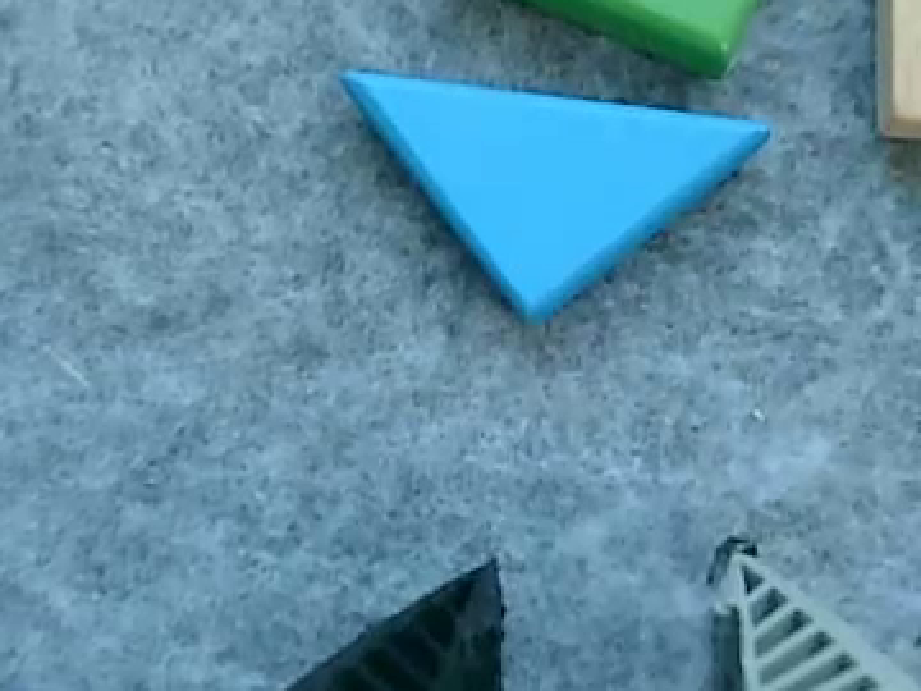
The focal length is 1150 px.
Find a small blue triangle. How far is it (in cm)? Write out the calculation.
Pixel: (553, 185)
Endpoints: (530, 318), (557, 95)
Span in the image = sqrt((557 - 530)^2 + (318 - 95)^2) = 225 px
Physical span ≈ 2.4 cm
Depth = focal length * physical span / span in the image = 1150 * 2.4 / 225 = 12.3 cm
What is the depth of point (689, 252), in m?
0.129
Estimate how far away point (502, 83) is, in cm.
13.0
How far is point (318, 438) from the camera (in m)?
0.128
